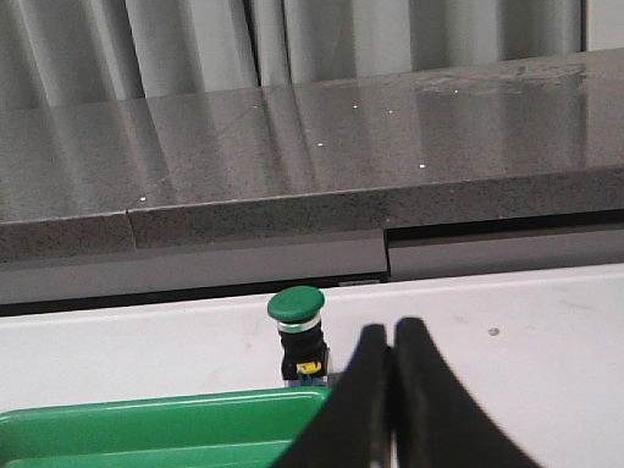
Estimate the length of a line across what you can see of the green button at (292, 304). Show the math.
True size ≈ 3.7 cm
Edge pixels: (268, 304), (322, 304)
Size in pixels = 322 − 268 = 54 px
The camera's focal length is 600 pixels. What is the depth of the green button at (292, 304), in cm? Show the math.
Distance = focal length × true size / size in pixels = 600 × 3.7 / 54 = 41.1 cm
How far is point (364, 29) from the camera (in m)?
1.131
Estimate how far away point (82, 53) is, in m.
1.161
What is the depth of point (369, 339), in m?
0.104
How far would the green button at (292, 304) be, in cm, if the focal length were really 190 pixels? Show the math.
Distance = focal length × true size / size in pixels = 190 × 3.7 / 54 = 13.0 cm
